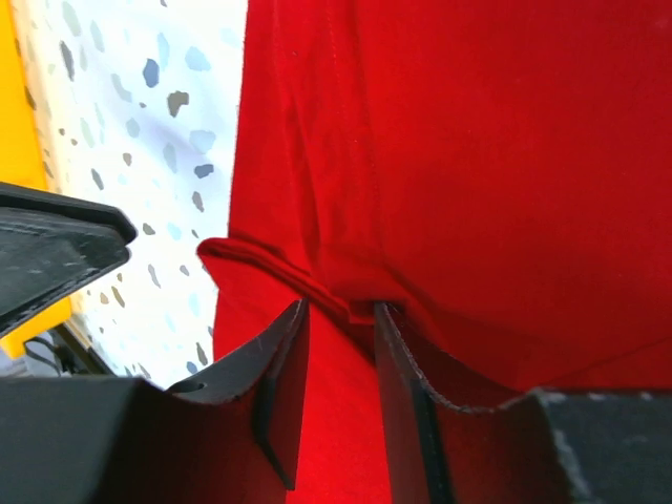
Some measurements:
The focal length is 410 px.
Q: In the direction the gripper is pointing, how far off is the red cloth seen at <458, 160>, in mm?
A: About 13 millimeters
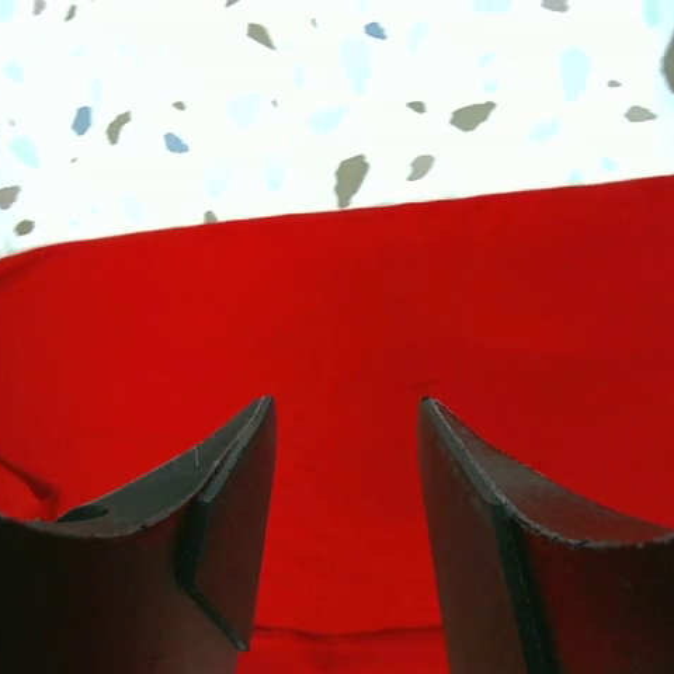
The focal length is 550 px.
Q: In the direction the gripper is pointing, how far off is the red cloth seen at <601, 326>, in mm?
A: About 71 millimeters
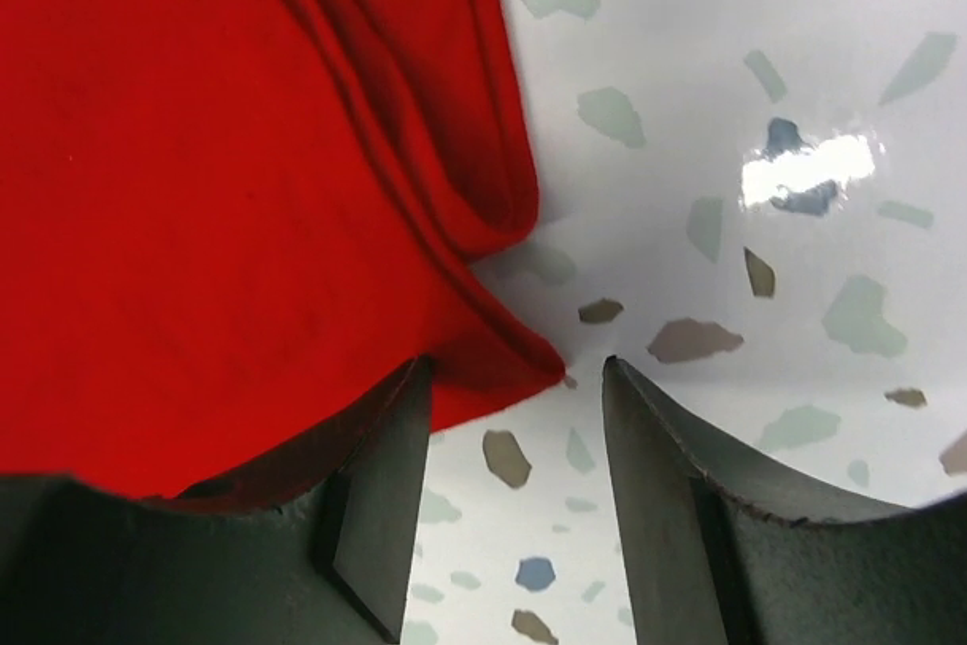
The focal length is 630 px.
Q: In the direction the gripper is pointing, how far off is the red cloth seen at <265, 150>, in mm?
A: About 31 millimeters
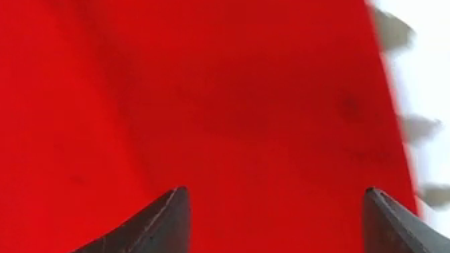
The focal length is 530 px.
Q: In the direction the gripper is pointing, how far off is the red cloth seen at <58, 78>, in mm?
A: About 69 millimeters
